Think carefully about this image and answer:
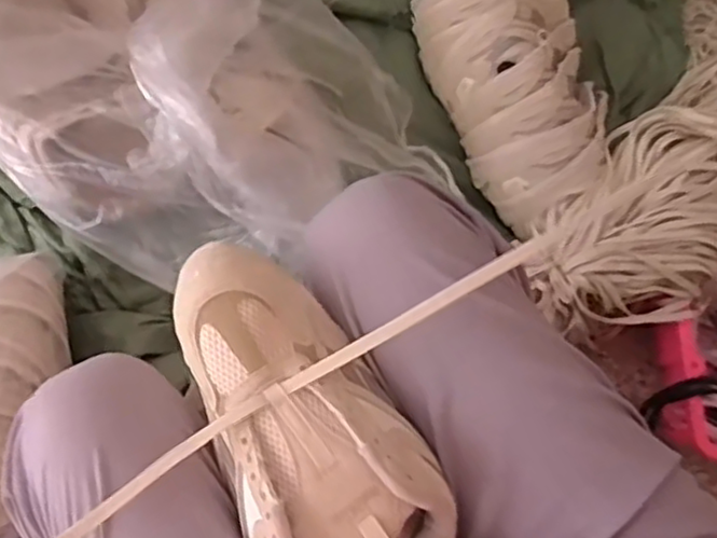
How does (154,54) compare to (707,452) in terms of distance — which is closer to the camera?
(154,54)

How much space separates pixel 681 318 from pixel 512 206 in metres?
0.214

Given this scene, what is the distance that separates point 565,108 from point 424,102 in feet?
0.591

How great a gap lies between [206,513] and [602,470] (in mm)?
224

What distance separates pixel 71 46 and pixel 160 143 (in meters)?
0.138

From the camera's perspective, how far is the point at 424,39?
2.950 feet

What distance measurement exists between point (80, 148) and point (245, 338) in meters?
0.411

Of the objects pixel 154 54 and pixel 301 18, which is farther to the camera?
pixel 301 18

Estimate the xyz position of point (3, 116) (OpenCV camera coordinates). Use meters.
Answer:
(-0.360, -0.153, 0.708)

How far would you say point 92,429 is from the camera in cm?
40.9

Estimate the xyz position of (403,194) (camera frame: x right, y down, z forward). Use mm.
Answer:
(27, -48, 474)

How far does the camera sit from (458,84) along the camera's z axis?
0.851 metres

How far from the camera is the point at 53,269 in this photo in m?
0.774

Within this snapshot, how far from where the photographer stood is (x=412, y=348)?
427 mm

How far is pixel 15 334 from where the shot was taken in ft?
2.239

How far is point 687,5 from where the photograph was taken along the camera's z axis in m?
1.049

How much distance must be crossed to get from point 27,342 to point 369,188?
0.417m

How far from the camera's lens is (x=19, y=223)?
2.812 ft

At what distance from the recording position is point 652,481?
16.80 inches

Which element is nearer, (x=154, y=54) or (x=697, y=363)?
(x=154, y=54)

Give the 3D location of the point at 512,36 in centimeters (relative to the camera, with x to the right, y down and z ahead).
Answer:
(16.8, -25.9, 83.2)
